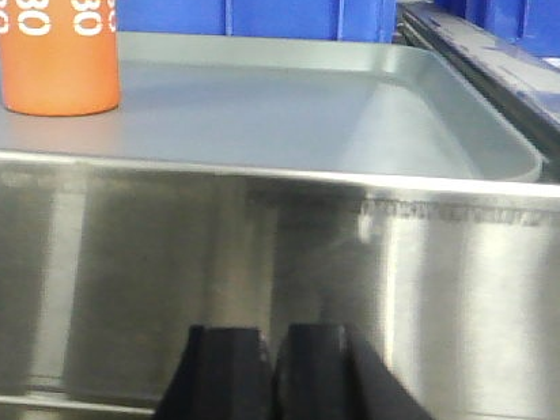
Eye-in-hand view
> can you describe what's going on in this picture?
a grey tray sits behind a shiny metal front, with an orange cylinder standing at its left side. there's something bright blue along the back, and dark gripper tips poke in from the bottom.
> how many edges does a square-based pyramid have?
eight edges
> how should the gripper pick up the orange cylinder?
gently, by its sides, keeping it upright
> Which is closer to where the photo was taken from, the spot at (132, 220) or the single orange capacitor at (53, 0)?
spot at (132, 220)
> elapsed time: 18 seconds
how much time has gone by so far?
18 seconds have gone by.
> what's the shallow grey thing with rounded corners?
it looks like a shallow grey tray.
